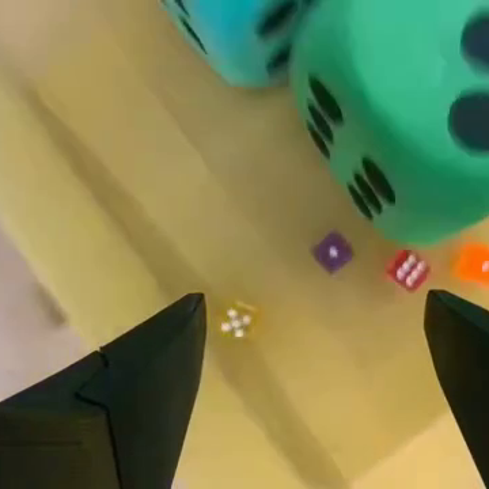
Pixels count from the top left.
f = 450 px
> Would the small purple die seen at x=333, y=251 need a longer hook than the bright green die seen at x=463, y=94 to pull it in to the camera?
yes
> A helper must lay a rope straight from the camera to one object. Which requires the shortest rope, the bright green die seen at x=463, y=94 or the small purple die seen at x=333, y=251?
the bright green die
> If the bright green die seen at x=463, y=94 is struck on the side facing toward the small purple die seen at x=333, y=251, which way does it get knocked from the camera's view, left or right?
right
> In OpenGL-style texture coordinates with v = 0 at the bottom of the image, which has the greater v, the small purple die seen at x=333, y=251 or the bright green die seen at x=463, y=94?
the bright green die
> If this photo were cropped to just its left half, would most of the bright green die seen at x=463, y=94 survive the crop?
no
